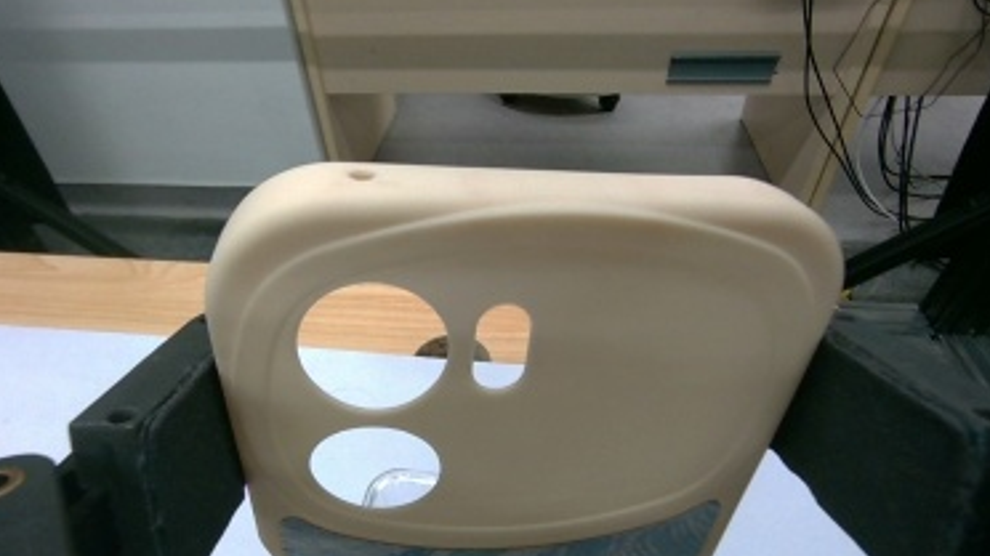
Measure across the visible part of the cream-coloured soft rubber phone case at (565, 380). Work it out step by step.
Actual size ≈ 7.4 cm
Endpoints: (225, 385), (797, 377)
Apparent size = √((797 − 225)² + (385 − 377)²) = 572 px
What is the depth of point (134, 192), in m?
1.663
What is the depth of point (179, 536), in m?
0.067
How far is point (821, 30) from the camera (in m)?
1.117
